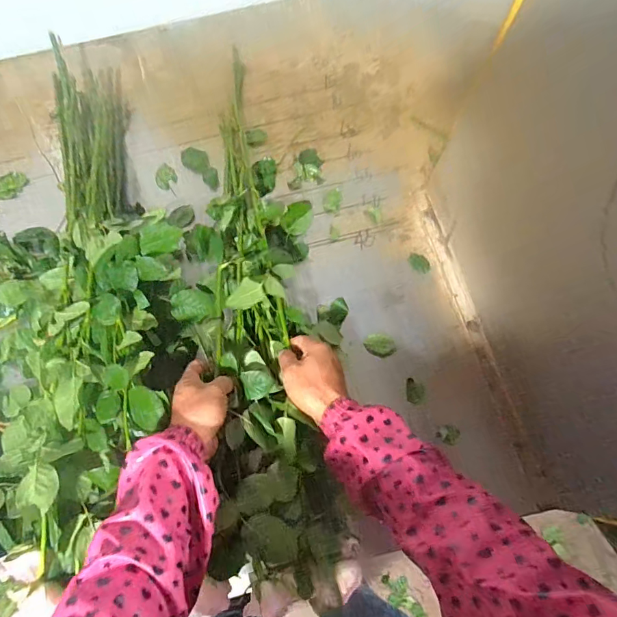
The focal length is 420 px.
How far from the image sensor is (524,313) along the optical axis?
587 mm

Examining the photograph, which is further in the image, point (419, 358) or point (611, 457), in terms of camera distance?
point (419, 358)

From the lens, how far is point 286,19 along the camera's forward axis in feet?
2.763

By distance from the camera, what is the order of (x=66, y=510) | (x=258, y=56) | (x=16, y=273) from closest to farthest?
(x=66, y=510) < (x=16, y=273) < (x=258, y=56)

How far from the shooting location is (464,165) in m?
0.596

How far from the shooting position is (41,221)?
0.679m

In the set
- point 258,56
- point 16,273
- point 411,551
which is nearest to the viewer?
point 411,551

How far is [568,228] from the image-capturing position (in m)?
0.511

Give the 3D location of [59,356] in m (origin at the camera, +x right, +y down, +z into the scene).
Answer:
(-0.312, 0.061, 0.495)

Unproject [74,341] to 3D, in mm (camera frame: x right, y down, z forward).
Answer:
(-300, 43, 510)

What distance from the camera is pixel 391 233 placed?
69.6 cm

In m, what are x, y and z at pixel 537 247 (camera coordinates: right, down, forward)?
(0.271, -0.070, 0.548)

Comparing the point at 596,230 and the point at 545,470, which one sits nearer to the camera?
the point at 596,230

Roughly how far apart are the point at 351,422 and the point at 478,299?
1.037ft

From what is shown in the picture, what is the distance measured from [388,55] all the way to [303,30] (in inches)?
6.66

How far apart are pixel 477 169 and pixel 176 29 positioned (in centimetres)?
62.8

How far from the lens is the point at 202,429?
429 millimetres

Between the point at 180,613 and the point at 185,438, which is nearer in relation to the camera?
the point at 180,613

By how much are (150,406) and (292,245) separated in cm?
33.1

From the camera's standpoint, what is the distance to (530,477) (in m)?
0.585

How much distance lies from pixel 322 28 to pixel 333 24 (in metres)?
0.021

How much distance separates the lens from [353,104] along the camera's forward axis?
779 millimetres

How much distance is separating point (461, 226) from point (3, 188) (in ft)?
2.398
